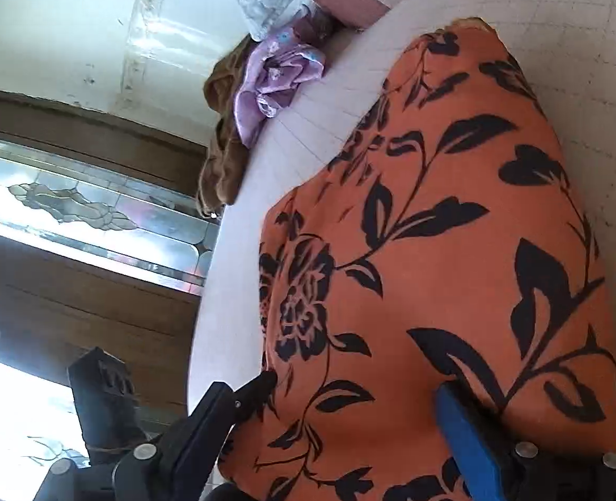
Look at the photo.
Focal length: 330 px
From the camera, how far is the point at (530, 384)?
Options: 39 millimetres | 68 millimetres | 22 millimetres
68 millimetres
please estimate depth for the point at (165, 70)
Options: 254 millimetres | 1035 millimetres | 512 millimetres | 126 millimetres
1035 millimetres
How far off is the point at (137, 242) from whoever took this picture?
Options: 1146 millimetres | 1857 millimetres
1146 millimetres
